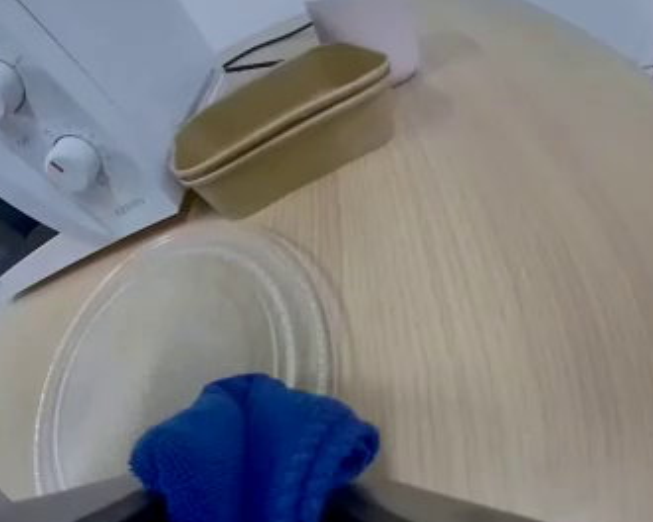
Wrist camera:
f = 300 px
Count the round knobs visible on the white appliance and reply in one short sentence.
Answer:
There are two knobs visible.
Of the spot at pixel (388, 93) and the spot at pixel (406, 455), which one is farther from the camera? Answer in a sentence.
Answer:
In this photo, of the spot at pixel (406, 455) and the spot at pixel (388, 93), the more distant one is the spot at pixel (388, 93).
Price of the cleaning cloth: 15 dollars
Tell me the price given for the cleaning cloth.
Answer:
15 dollars
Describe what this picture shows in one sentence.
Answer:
A gripper holds a blue cloth over a clear round plate on a light wooden table, next to a white microwave and some stacked tan containers.
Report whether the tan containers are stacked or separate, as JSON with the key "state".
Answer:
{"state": "stacked"}
